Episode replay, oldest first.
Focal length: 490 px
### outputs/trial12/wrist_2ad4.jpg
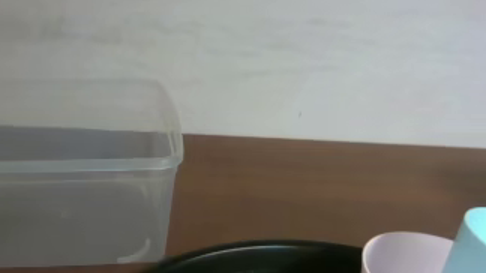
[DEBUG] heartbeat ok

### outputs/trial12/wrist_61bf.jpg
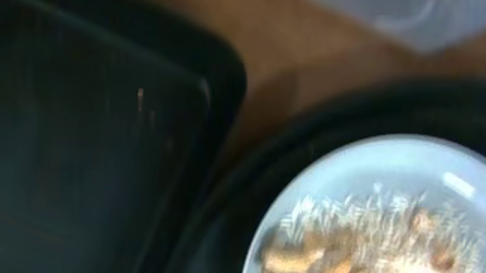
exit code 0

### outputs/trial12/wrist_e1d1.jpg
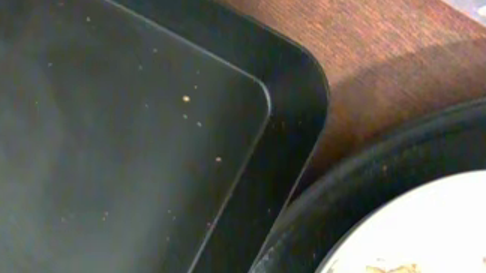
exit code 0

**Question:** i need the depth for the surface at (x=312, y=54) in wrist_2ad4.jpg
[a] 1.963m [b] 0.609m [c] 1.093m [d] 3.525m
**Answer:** b

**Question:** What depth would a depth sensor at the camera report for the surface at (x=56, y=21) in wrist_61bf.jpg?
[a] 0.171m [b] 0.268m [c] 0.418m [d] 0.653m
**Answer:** b

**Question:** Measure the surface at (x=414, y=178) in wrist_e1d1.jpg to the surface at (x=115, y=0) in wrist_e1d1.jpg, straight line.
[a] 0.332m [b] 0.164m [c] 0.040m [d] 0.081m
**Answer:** b

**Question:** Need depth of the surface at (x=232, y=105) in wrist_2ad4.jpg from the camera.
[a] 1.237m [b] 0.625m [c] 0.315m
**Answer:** b

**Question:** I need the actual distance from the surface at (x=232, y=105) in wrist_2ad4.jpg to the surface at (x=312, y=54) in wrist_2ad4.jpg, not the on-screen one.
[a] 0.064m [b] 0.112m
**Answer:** b

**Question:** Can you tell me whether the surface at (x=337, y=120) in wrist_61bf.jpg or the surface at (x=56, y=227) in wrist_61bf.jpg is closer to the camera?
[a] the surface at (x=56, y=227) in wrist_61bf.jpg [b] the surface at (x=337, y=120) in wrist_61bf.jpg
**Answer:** a

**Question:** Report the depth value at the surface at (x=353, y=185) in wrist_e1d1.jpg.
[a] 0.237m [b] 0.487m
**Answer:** a

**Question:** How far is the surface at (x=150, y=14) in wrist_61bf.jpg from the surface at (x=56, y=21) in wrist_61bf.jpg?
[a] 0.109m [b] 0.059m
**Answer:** b

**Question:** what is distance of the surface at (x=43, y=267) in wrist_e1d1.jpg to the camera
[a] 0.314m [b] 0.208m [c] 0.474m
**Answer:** b

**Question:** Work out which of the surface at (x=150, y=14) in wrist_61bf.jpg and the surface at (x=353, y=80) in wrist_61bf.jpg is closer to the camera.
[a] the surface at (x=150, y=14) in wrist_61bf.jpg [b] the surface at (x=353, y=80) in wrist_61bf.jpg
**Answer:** a

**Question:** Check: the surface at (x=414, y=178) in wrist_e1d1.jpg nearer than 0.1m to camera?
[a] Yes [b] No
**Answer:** b

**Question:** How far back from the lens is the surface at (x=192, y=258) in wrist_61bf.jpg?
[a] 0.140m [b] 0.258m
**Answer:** b

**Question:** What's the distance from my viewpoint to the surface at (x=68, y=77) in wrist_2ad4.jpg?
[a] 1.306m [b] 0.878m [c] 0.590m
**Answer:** c

